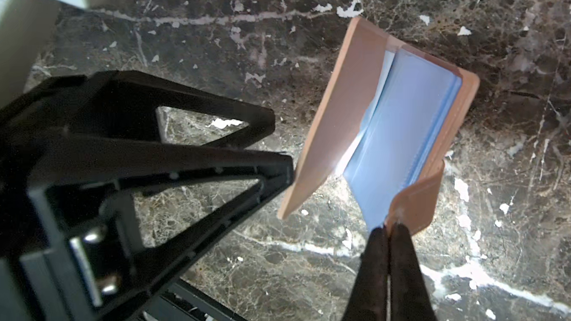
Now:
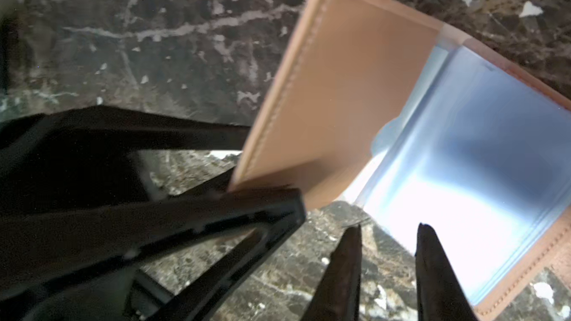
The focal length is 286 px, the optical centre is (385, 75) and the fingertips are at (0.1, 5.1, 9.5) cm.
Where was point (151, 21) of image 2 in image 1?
[172, 10]
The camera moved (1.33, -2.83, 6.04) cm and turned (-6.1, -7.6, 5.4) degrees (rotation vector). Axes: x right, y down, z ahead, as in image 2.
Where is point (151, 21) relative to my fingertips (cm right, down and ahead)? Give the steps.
In image 1: (172, 10)
Lens distortion: small
Without the rotation = (172, 10) rotated by (6.1, 7.6, -5.4) degrees = (216, 2)
Parallax in x = 216 - 151 = 65 px
Pixels from centre = 216 - 385 = -169 px
Depth = (focal length * move right - pixels from centre * move ahead) / parallax = (286 * 1.33 - (-169) * 6.04) / 65 = (380.38 - (-1020.76)) / 65 = 1401.14 / 65 = 21.6 cm
Right of the camera ~ -17.7 cm
Down from the camera ~ -3.9 cm
From the fingertips = (right, down, depth) - fingertips = (-17.7, -3.9, 21.6) - (0.1, 5.1, 9.5) = (-17.8, -9.0, 12.1) cm
If I closed now, would that point be between the fingertips? no
